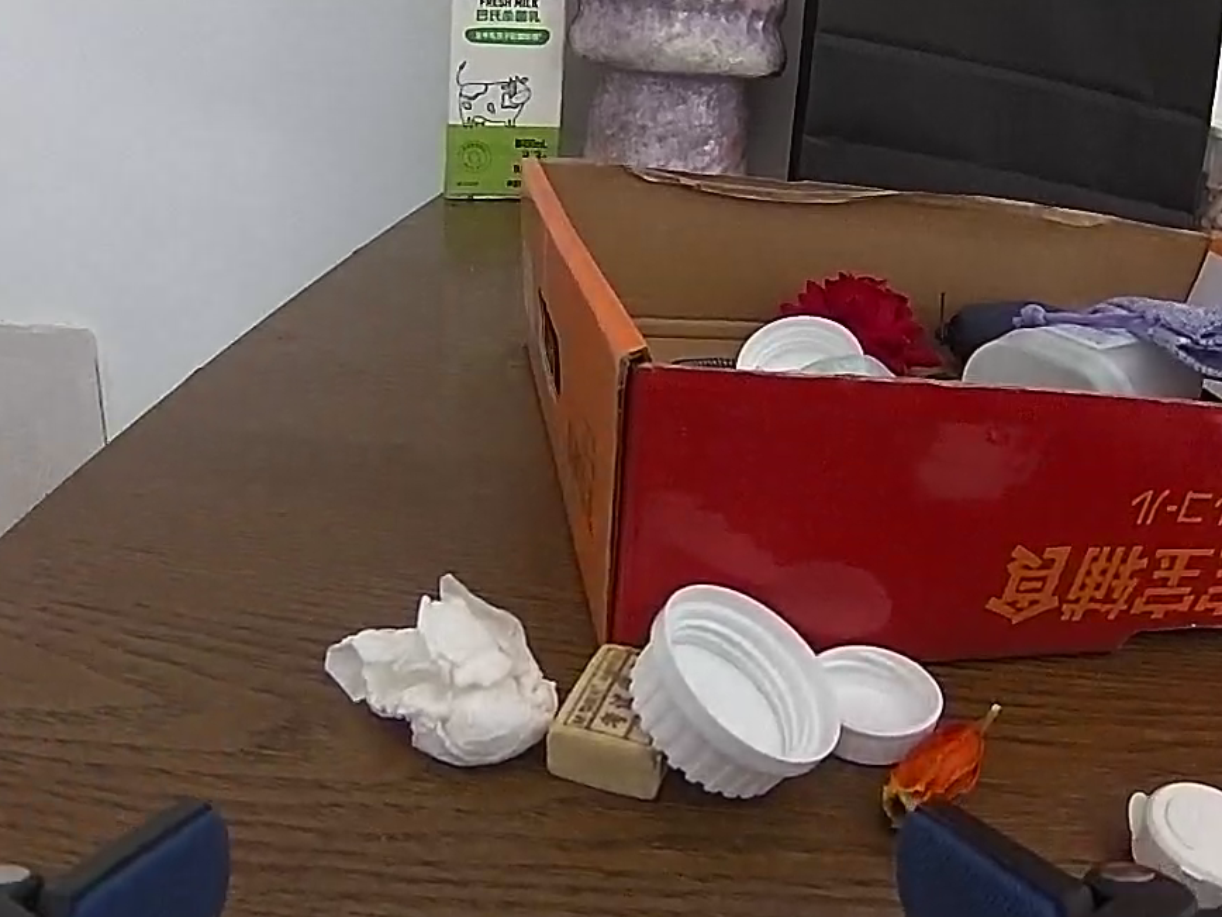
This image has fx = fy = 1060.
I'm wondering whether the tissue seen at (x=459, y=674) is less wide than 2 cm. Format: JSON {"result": false}
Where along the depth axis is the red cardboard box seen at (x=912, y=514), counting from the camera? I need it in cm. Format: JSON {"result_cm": 20.7}
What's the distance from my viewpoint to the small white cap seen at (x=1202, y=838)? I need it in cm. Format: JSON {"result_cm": 16.8}
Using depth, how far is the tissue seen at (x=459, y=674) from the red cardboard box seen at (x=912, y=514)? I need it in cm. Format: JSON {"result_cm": 9.6}
